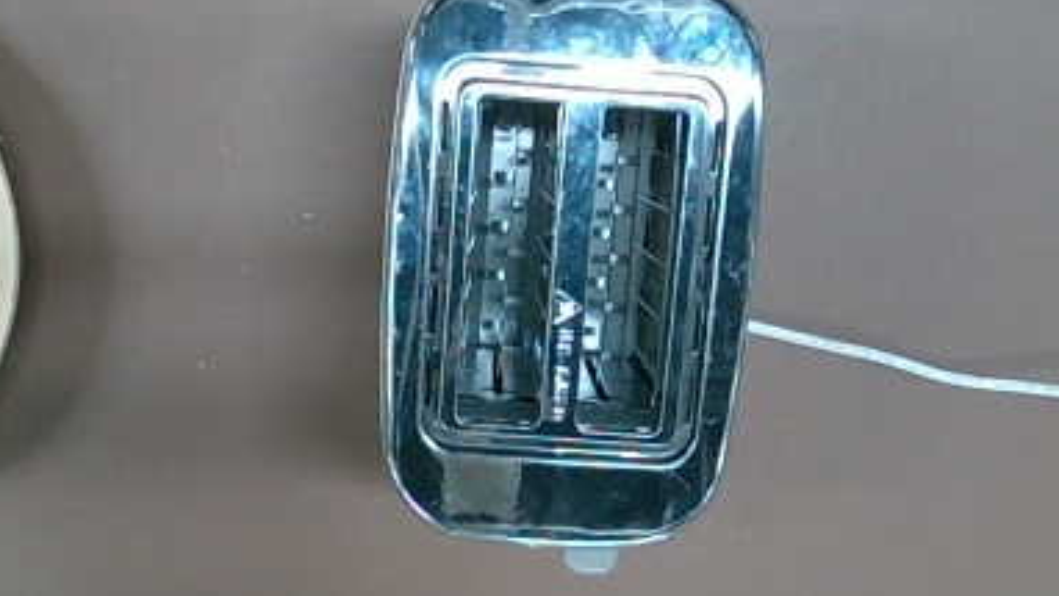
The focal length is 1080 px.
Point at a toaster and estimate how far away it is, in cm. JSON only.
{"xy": [578, 101], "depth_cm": 43.7}
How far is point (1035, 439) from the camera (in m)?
0.653
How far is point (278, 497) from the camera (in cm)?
65.0
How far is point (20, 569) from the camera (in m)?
0.655
